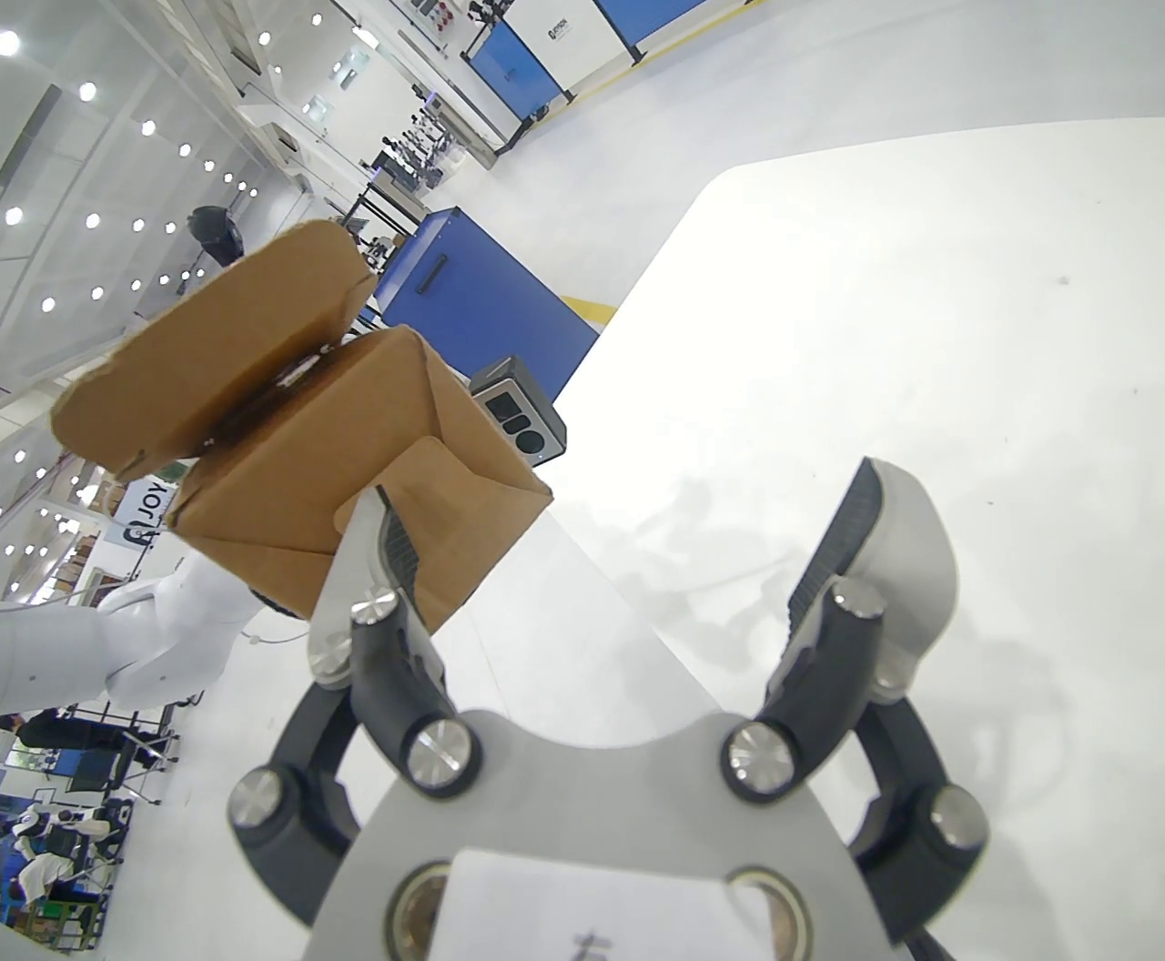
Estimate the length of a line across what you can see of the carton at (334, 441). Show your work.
Real size ≈ 8.3 cm
Edge pixels: (199, 550), (440, 357)
Size in pixels = sqrt((440 - 199)^2 + (550 - 357)^2) = 309 px
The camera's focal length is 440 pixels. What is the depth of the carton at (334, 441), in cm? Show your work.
Distance from the camera = focal length * real size / size in pixels = 440 * 8.3 / 309 = 11.8 cm
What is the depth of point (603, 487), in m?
0.535
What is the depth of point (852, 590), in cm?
7.4
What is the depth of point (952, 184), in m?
0.417
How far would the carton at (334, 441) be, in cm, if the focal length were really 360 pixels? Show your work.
Distance from the camera = focal length * real size / size in pixels = 360 * 8.3 / 309 = 9.7 cm
